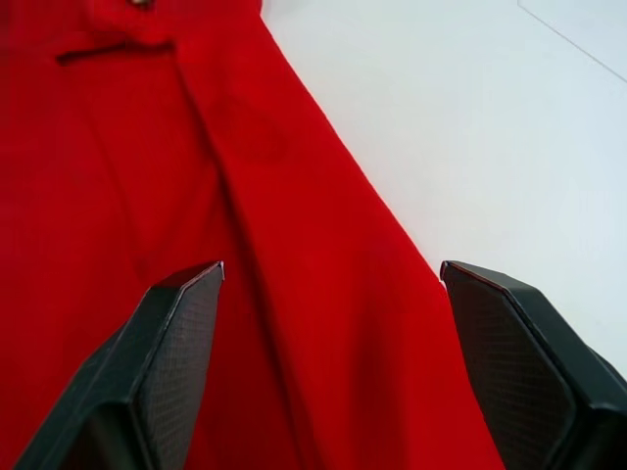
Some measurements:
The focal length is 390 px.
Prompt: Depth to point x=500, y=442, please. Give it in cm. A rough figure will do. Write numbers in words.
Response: Seven centimetres.

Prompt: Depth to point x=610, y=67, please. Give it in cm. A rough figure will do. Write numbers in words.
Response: Twenty-five centimetres.

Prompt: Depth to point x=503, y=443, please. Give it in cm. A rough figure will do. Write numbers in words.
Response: Seven centimetres.

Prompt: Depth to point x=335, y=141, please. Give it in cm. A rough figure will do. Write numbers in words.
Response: Eighteen centimetres.

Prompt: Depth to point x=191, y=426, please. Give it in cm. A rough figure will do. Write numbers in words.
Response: Seven centimetres.

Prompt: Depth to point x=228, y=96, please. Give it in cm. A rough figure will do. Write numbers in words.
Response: Nineteen centimetres.

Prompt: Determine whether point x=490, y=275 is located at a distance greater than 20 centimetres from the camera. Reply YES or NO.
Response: NO.

